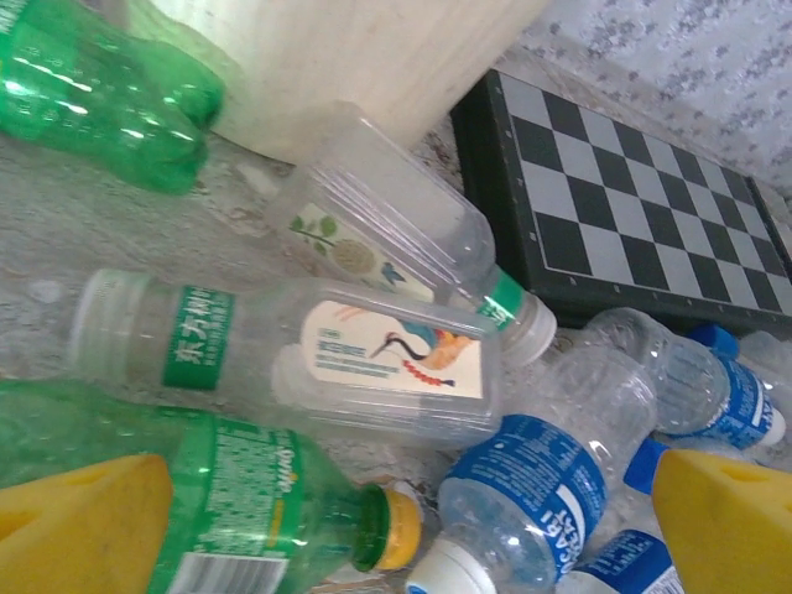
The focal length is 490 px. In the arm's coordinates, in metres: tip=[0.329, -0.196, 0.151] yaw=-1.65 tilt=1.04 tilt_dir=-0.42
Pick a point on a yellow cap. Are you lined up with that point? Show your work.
Yellow cap: pixel (402, 530)
Going straight down, the gripper lands at: (287, 511)
Gap right in the image: about 0.053 m
Gap up in the image: about -0.003 m
Image right, in the arm's axes = (cos(yaw), sin(yaw)) = (cos(-1.65), sin(-1.65)) = (-0.079, -0.997)
Image up, in the arm's axes = (-sin(yaw), cos(yaw)) = (0.997, -0.079)
Move = gap right * image right + gap up * image up = 0.053 * (-0.079, -0.997) + (-0.003) * (0.997, -0.079) = (-0.007, -0.053) m
Target = tip + move = (0.329, -0.196) + (-0.007, -0.053) = (0.322, -0.249) m
Length of the move = sqrt((-0.007)^2 + (-0.053)^2) = 0.053 m
Lined up (within 0.02 m)? 0.053 >= 0.02, so no
